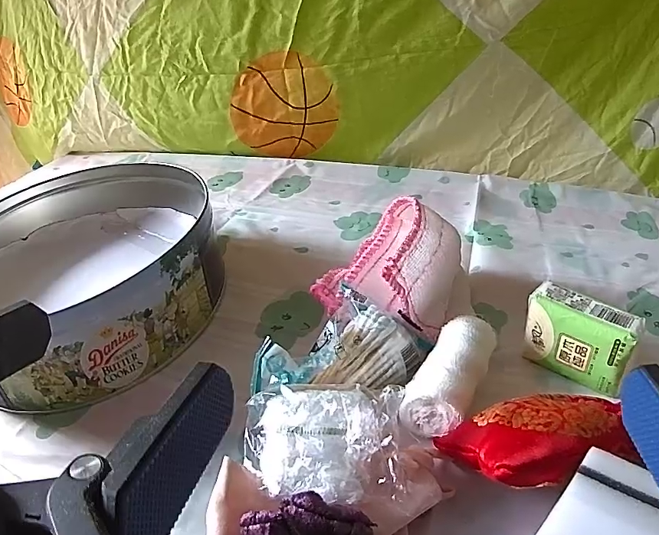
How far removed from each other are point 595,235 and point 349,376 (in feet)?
1.026

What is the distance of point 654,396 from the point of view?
0.273 feet

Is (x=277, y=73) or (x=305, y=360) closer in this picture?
(x=305, y=360)

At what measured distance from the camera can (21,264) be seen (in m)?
0.390

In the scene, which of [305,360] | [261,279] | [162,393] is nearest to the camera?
[305,360]

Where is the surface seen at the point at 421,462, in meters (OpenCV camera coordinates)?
(0.037, 0.086, 0.192)

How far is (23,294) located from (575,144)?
1.995 ft

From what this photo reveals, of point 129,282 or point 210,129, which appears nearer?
point 129,282

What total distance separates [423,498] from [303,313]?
0.574ft

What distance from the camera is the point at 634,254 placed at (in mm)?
370

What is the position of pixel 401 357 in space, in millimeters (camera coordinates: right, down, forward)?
(40, 51, 260)

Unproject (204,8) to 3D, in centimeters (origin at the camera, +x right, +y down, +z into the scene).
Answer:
(-17.2, -31.5, 51.2)

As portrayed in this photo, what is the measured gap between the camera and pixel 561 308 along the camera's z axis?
0.240 m

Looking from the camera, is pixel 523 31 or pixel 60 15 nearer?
pixel 523 31

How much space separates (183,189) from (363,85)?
0.808 ft

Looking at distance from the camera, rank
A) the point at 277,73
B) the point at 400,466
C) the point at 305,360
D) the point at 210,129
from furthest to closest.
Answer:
the point at 210,129 > the point at 277,73 > the point at 305,360 > the point at 400,466

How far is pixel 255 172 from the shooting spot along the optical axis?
0.593 m

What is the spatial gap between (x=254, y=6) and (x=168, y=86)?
0.170m

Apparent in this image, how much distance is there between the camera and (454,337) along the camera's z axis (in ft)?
0.829

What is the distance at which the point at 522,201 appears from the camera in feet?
1.592

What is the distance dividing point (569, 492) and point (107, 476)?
0.148m

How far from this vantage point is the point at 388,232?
0.979ft

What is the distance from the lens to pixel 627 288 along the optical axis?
1.074 ft
